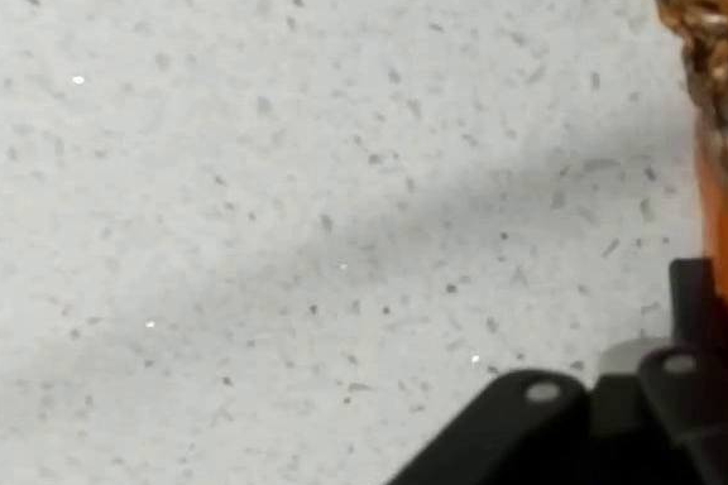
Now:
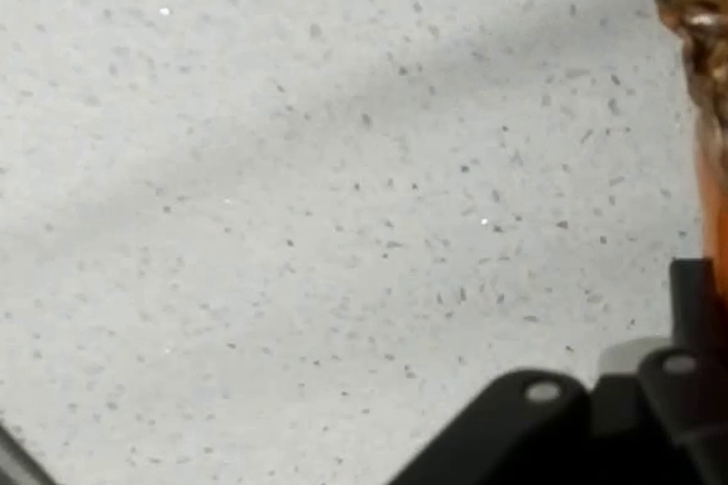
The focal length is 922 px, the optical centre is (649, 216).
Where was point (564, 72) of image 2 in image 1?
[582, 163]
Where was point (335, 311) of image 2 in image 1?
[282, 472]
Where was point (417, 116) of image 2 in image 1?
[391, 219]
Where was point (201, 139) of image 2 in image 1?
[119, 245]
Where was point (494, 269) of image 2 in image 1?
hidden
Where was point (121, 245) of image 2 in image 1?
[19, 379]
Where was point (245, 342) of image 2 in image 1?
out of view
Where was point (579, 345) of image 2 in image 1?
out of view
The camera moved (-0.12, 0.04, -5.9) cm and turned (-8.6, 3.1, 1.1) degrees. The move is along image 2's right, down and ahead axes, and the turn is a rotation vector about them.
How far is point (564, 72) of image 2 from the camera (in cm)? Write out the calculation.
Same point in image 1: (582, 163)
Lens distortion: small
Corrected for the turn = (582, 163) rotated by (8.6, -3.1, -1.1) degrees = (527, 23)
Parallax in y = 23 - 72 = -49 px
Pixels from centre = 23 - 216 = -193 px
Depth = (focal length * move down - pixels from centre * move ahead) / parallax = (922 * 0.04 - (-193) * (-5.9)) / (-49) = (36.88 - 1138.7) / (-49) = -1101.82 / (-49) = 22.5 cm
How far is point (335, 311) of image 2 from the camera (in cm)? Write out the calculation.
Same point in image 1: (282, 472)
Lens distortion: small
Corrected for the turn = (282, 472) rotated by (8.6, -3.1, -1.1) degrees = (239, 339)
Parallax in x = 239 - 335 = -96 px
Pixels from centre = 239 - 649 = -410 px
Depth = (focal length * move right - pixels from centre * move ahead) / parallax = (922 * (-0.12) - (-410) * (-5.9)) / (-96) = (-110.64 - 2419) / (-96) = -2529.64 / (-96) = 26.4 cm
